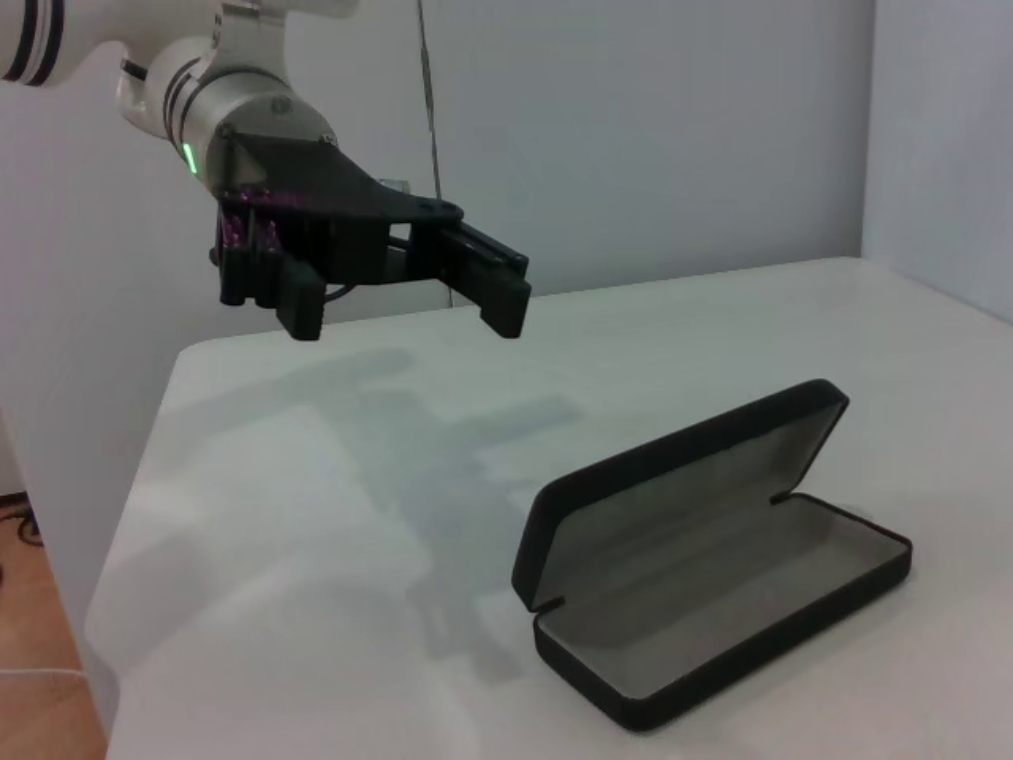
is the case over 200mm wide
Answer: No.
